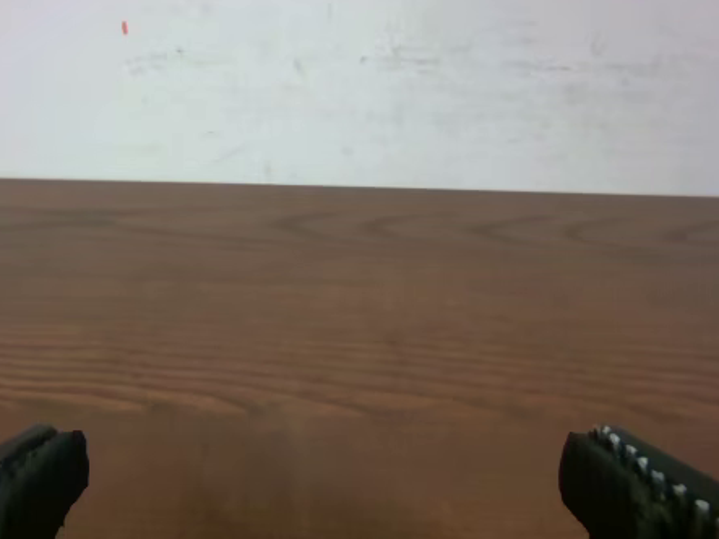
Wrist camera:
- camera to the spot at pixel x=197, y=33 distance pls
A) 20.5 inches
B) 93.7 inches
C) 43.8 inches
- A
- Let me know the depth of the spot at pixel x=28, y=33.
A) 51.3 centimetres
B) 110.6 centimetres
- A
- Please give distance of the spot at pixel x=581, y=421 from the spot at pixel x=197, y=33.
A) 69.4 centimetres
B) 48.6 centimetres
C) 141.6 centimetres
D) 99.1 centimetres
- B
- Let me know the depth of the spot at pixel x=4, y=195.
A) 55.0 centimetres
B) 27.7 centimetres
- A
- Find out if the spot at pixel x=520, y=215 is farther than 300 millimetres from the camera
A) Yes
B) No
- A
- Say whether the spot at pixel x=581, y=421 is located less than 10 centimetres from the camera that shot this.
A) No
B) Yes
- A
